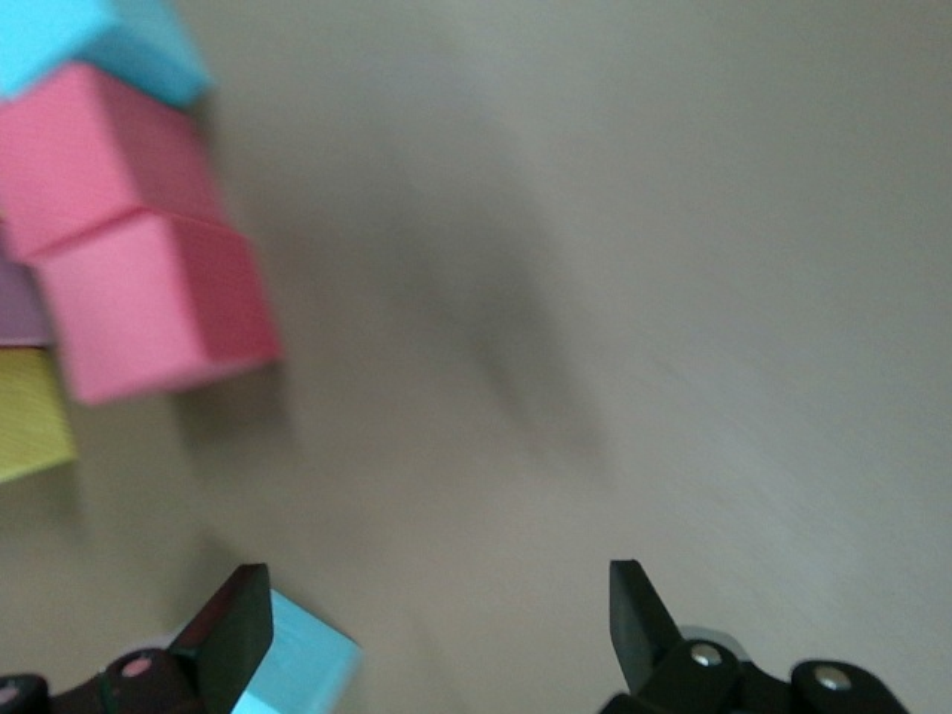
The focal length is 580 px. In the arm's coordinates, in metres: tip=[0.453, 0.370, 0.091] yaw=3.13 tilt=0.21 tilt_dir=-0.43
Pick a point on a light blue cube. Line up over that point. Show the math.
Light blue cube: at (298, 668)
Where the gripper would land: (495, 485)
Offset right in the picture ≈ -0.079 m
Offset up in the picture ≈ -0.072 m
Picture right, in the arm's axes = (cos(yaw), sin(yaw)) = (cos(3.13), sin(3.13)) = (-1.000, 0.012)
Picture up, in the arm's axes = (-sin(yaw), cos(yaw)) = (-0.012, -1.000)
Move = offset right × picture right + offset up × picture up = -0.079 × (-1.000, 0.012) + (-0.072) × (-0.012, -1.000) = (0.080, 0.071) m
Goal = tip + move = (0.453, 0.370) + (0.080, 0.071) = (0.533, 0.441) m
Distance to move = √(0.080² + 0.071²) = 0.107 m
Already lined up (within 0.02 m)? 0.107 ≥ 0.02, so no
